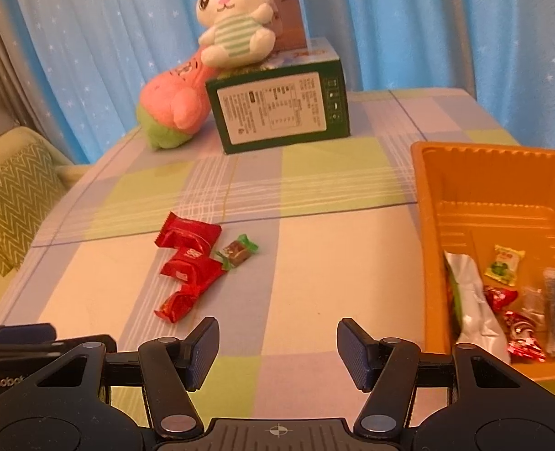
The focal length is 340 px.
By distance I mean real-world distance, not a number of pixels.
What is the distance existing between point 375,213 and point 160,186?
32.6 cm

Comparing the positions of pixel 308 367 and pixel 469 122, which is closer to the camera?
pixel 308 367

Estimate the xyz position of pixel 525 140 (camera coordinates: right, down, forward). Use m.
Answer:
(0.624, -0.224, 0.679)

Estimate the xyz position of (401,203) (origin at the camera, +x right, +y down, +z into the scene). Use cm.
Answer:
(14.1, -2.6, 37.1)

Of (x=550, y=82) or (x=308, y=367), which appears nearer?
(x=308, y=367)

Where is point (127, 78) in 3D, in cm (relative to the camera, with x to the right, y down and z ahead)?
(-49.4, -49.0, 98.0)

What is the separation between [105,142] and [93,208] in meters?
0.884

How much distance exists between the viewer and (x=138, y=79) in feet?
3.188

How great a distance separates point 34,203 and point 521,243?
53.49 inches

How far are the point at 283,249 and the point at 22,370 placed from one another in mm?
271

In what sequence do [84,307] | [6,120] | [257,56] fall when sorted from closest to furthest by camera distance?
[84,307], [257,56], [6,120]

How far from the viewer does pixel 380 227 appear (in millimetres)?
350

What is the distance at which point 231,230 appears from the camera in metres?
0.392

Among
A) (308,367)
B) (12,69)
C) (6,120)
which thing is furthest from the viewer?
(6,120)

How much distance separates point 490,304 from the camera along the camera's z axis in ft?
0.752

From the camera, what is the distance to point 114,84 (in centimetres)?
102.0

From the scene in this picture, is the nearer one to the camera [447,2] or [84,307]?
[84,307]

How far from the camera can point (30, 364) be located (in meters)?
0.120

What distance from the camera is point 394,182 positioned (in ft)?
1.325

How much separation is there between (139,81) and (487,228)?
3.438 feet

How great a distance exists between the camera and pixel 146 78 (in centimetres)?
94.0

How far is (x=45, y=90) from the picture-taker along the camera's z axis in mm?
1110

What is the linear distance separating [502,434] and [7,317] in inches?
20.52
